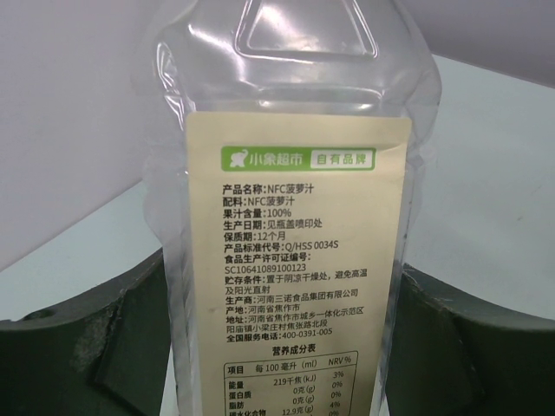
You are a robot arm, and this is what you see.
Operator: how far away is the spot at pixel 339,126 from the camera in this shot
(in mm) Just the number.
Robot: 84
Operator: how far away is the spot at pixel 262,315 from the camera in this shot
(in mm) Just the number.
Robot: 95
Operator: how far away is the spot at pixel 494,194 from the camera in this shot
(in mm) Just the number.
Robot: 474
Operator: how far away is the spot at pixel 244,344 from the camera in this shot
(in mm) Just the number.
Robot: 96
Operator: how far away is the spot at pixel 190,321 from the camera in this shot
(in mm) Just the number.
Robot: 93
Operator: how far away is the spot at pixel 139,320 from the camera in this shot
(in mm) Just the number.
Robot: 99
